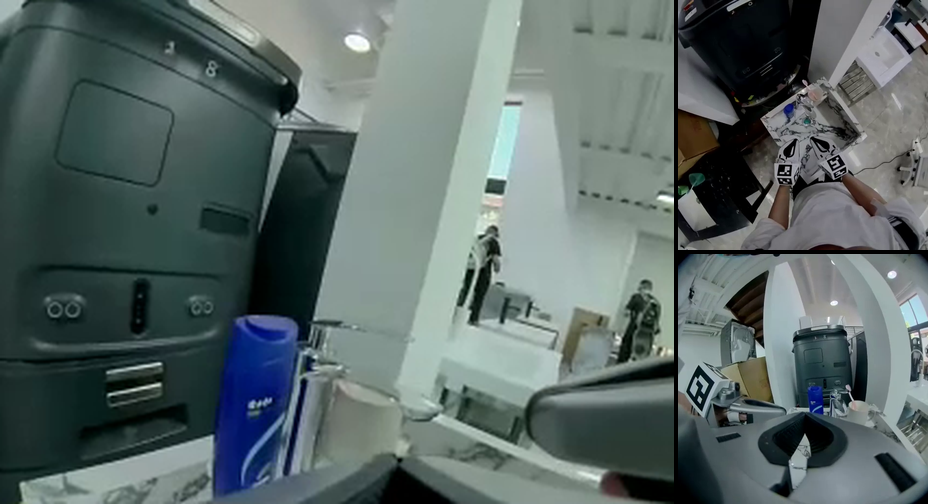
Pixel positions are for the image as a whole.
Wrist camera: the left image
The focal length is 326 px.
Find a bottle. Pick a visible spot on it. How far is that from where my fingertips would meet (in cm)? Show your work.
Where the fingertips would meet: pixel (409, 448), depth ≈ 11.0 cm
Bottle: pixel (257, 400), depth ≈ 19.1 cm
Forward = object depth − fingertip depth = 19.1 − 11.0 = 8.1 cm
Right of the fingertips ≈ -8.8 cm
Down from the fingertips ≈ 1.1 cm
Straight-line distance = √(forward² + right² + down²) = √(8.1² + (-8.8)² + 1.1²) = 12.0 cm
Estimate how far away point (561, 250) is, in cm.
518.9
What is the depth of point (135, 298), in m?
0.449
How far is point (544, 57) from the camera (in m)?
1.892
